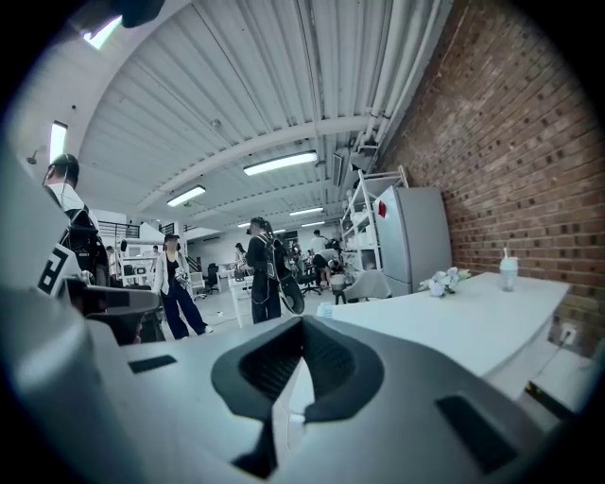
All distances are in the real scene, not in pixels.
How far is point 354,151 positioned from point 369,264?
6.404ft

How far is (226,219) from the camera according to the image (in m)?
4.466

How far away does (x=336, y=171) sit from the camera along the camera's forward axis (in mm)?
2793

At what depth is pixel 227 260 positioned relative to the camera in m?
4.534

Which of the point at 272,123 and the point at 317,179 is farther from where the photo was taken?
the point at 317,179

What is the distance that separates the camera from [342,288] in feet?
9.849

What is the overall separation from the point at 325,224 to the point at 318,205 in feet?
2.320

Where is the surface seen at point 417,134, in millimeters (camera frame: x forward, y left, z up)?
(1135, -1298, 1252)

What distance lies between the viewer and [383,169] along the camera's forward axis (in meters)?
2.244

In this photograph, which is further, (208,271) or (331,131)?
(208,271)

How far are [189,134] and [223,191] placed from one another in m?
1.967

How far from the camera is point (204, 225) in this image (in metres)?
4.442

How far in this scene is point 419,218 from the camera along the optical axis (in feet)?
3.419

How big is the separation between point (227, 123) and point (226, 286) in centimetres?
509.6

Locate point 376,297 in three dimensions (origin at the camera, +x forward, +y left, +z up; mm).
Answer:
(1235, -696, -509)

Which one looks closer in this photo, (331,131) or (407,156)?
(407,156)

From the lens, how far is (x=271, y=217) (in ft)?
15.613

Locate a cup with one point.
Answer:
(508,269)
